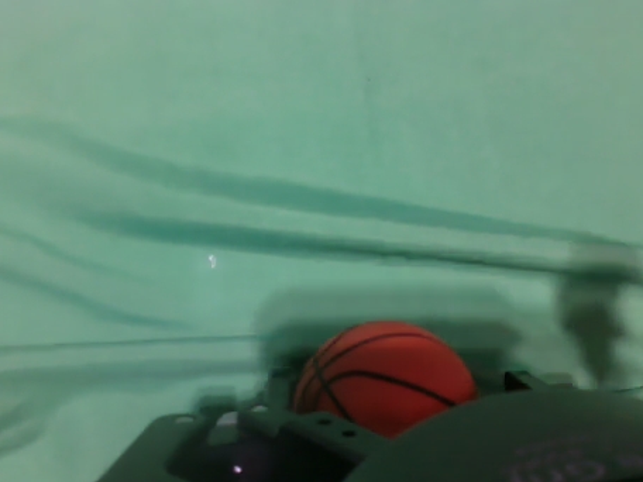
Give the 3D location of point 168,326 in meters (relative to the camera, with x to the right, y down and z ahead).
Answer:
(-0.057, 0.032, 0.233)

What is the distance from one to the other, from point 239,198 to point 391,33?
8.9cm

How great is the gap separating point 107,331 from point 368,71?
141mm

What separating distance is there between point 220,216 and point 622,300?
0.160 meters

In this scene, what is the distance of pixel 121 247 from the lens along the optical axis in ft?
0.766

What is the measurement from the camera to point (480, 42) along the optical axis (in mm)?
258

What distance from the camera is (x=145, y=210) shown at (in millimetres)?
236

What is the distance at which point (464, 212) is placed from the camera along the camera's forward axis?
0.824ft

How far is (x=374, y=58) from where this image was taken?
0.828ft

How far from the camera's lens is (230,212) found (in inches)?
9.44

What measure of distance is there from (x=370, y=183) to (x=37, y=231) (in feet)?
0.413

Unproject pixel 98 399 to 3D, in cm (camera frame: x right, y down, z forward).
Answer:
(-8.1, 5.7, 22.7)

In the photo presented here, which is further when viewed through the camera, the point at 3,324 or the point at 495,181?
the point at 495,181

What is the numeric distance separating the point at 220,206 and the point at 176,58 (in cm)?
6.0

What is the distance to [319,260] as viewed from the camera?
24.3 cm

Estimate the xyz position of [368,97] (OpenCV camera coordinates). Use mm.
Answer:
(18, -56, 251)

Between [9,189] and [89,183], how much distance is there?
0.029 m

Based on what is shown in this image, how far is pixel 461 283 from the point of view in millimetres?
249

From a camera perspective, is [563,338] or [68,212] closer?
[68,212]

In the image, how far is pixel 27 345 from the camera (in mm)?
226

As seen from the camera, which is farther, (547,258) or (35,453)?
(547,258)
